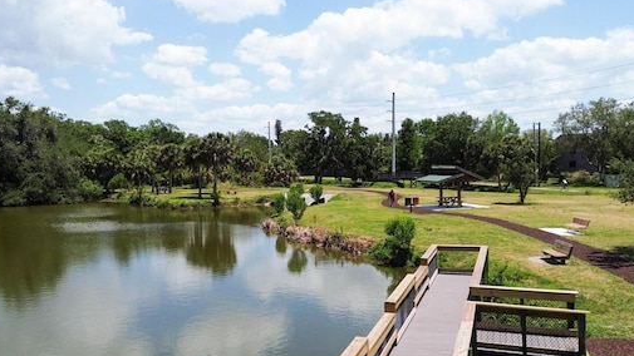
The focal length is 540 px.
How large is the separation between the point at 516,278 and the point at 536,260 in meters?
2.66

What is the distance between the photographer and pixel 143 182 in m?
70.8

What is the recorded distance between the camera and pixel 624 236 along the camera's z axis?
2539 cm

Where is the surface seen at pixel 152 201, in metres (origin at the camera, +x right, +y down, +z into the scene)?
(-18.38, 2.62, 61.17)

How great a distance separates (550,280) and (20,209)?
55.9 m

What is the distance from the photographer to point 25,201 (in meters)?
63.3

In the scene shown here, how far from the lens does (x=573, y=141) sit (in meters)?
77.7

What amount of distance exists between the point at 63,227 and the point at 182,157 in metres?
21.6

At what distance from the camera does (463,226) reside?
96.2 ft

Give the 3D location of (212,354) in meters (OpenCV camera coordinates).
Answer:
(-2.79, 4.73, 14.50)

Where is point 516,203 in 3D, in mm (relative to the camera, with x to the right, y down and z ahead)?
(15894, 2056, 42935)

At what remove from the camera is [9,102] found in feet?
219

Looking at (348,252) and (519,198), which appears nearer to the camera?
(348,252)

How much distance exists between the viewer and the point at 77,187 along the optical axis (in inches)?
2669

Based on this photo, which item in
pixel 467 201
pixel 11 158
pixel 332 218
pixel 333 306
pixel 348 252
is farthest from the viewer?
pixel 11 158

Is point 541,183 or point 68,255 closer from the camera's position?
point 68,255

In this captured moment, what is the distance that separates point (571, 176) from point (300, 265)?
60.9 m

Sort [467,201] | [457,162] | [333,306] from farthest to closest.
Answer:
[457,162], [467,201], [333,306]

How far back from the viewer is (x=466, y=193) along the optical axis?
56.2 metres

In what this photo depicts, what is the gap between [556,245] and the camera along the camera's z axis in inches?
802

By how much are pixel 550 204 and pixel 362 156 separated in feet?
126

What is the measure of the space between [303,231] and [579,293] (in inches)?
818
